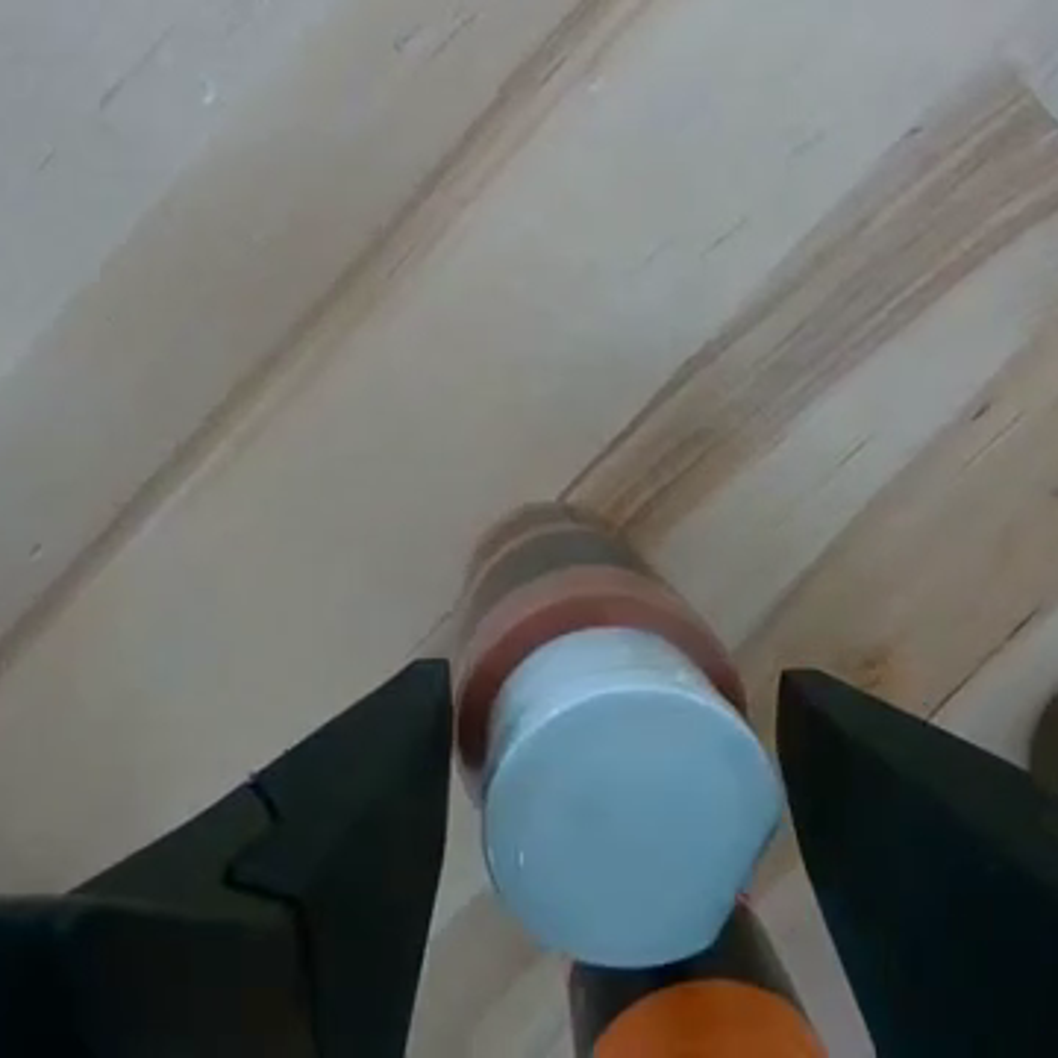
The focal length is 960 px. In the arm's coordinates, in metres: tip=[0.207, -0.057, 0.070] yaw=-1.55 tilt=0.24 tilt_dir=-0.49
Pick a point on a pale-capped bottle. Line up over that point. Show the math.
Pale-capped bottle: pixel (595, 768)
Where the gripper would land: (619, 703)
Gap right in the picture ~ -0.008 m
Gap up in the picture ~ 0.003 m
Picture right, in the arm's axes = (cos(yaw), sin(yaw)) = (cos(-1.55), sin(-1.55)) = (0.021, -1.000)
Picture up, in the arm's axes = (-sin(yaw), cos(yaw)) = (1.000, 0.021)
Move = gap right * picture right + gap up * picture up = -0.008 * (0.021, -1.000) + 0.003 * (1.000, 0.021) = (0.003, 0.008) m
New position = tip + move = (0.207, -0.057) + (0.003, 0.008) = (0.210, -0.049) m
Length of the move = sqrt(0.003**2 + 0.008**2) = 0.009 m
Lined up already (within 0.02 m)? 0.009 < 0.02, so yes
